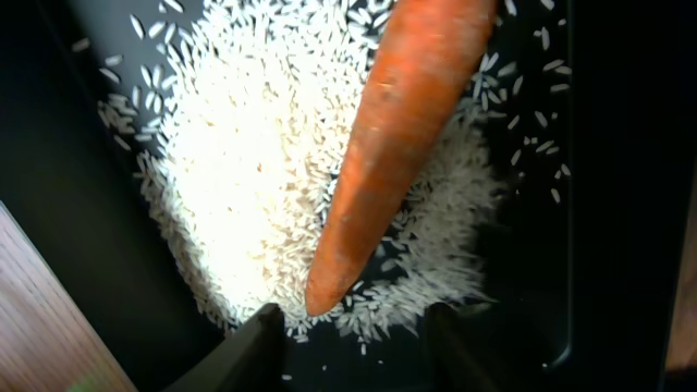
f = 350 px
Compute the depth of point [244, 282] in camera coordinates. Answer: 6.2 in
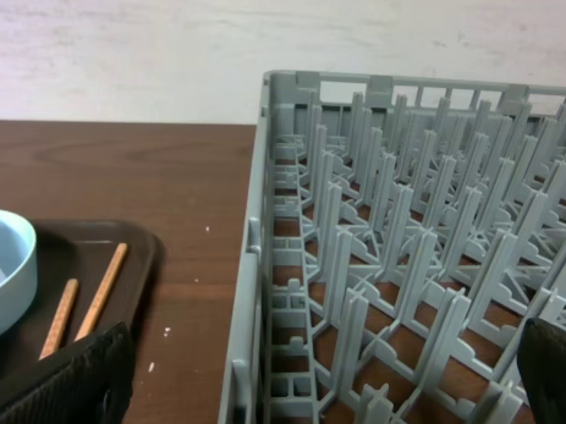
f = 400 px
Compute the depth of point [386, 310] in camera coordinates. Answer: 11.5 in
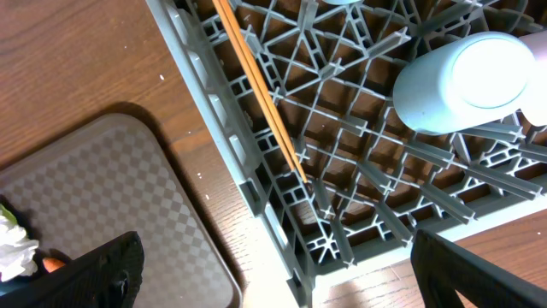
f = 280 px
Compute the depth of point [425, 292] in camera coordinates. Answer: 3.4 in
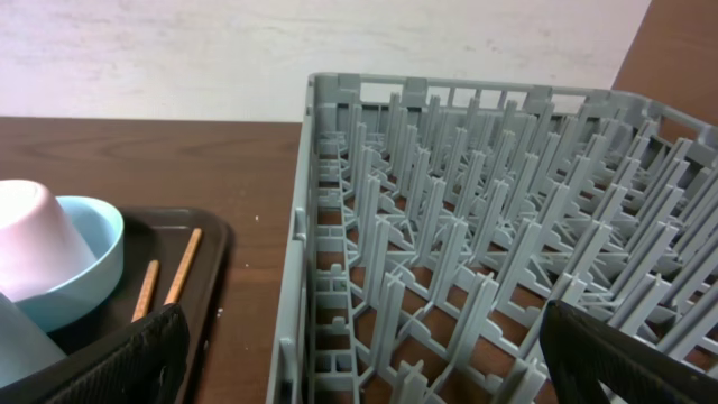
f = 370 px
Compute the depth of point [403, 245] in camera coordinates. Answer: 13.4 in
